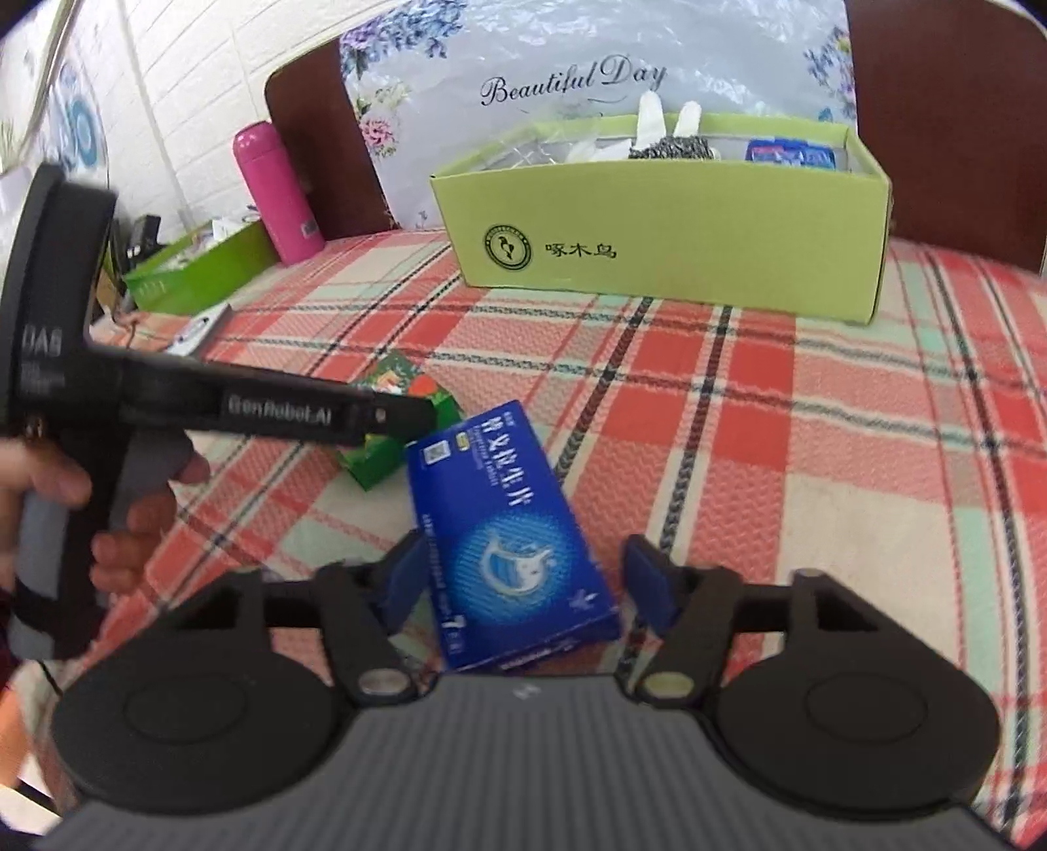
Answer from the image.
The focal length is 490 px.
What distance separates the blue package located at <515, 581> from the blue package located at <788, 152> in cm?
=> 25.8
